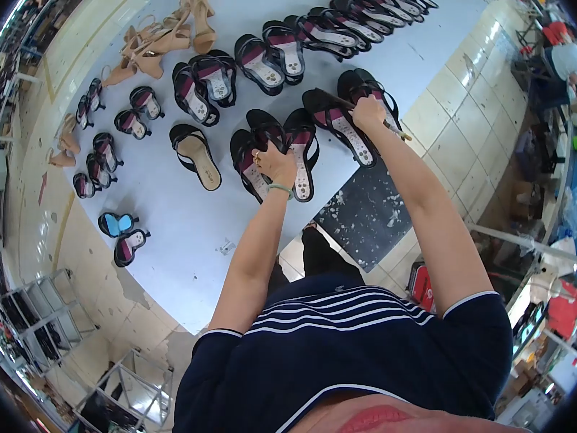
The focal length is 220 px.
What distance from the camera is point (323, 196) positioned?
2.012 ft

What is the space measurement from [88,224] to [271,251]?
2.194m

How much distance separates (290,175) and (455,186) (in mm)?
1462

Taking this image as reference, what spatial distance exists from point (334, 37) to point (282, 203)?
1.540 feet

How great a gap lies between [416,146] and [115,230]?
5.552 feet

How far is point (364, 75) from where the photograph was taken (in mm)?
540

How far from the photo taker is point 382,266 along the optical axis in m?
1.369

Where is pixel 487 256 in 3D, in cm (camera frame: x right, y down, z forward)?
(139.3, 30.2, 106.4)

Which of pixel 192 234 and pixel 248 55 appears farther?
pixel 192 234

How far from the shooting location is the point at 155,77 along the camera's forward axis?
549 mm

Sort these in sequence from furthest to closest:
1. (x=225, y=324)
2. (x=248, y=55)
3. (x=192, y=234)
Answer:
1. (x=192, y=234)
2. (x=248, y=55)
3. (x=225, y=324)

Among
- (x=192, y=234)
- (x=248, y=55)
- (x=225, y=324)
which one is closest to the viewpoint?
(x=225, y=324)

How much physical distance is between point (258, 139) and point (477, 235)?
1862 millimetres

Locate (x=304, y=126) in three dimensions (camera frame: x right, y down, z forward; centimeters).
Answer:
(4.3, -23.4, 54.2)

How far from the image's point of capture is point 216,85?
1.526 feet

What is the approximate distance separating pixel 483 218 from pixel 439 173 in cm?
60.2

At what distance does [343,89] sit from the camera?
0.519 meters

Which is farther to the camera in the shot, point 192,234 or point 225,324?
point 192,234

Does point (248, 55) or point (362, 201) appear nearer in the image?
point (248, 55)

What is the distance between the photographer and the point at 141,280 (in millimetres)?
663

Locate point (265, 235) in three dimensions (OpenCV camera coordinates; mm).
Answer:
(-42, 35, 402)

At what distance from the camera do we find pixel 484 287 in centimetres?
18.0

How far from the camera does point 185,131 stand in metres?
0.573
